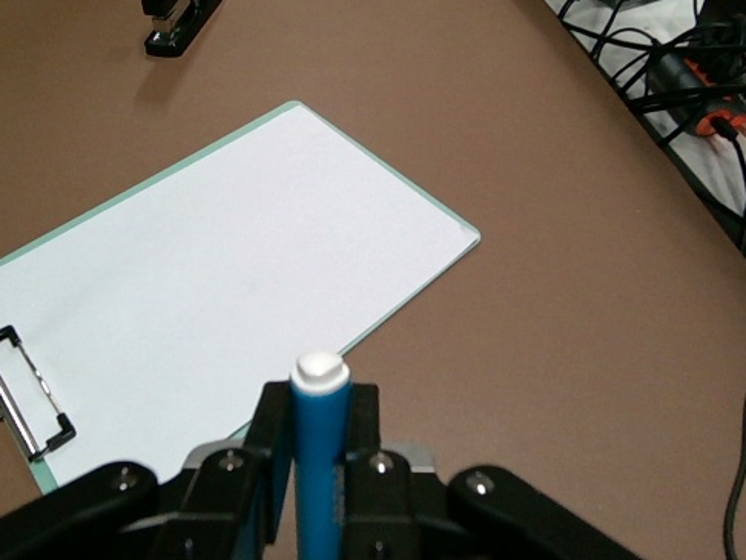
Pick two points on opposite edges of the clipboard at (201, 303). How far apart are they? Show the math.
Real size ~ 30.3 cm
Edges: (13, 407), (416, 187)
Apparent size = sqrt((416 - 13)**2 + (407 - 187)**2) = 459 px
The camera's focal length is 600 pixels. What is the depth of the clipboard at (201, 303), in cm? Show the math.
Depth = focal length * real size / apparent size = 600 * 30.3 / 459 = 39.6 cm
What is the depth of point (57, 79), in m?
0.57
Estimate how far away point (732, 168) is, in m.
0.49
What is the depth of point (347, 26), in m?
0.63
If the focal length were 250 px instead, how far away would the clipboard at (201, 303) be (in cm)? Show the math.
Depth = focal length * real size / apparent size = 250 * 30.3 / 459 = 16.5 cm
